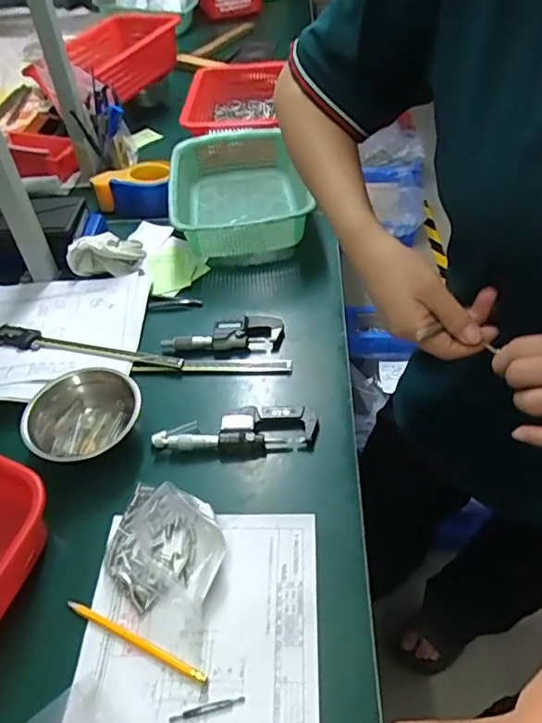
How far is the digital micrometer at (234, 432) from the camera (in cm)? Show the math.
Opposite edges: (153, 435), (317, 435)
Real span ~ 19.0 cm
Apparent span = 317 - 153 = 164 px
Focal length ~ 560 px
Distance from the camera = focal length * real span / apparent span = 560 * 19.0 / 164 = 64.9 cm
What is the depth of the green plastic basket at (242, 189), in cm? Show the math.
Opposite edges: (168, 204), (316, 204)
Real span ~ 24.5 cm
Apparent span = 316 - 168 = 148 px
Distance from the camera = focal length * real span / apparent span = 560 * 24.5 / 148 = 92.7 cm
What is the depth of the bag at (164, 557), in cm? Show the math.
Opposite edges: (141, 484), (141, 615)
Real span ~ 12.6 cm
Apparent span = 615 - 484 = 131 px
Distance from the camera = focal length * real span / apparent span = 560 * 12.6 / 131 = 53.9 cm
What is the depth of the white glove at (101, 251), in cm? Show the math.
Opposite edges: (66, 255), (146, 253)
Real span ~ 12.1 cm
Apparent span = sqrt((146 - 66)**2 + (255 - 253)**2) = 80 px
Distance from the camera = focal length * real span / apparent span = 560 * 12.1 / 80 = 84.7 cm
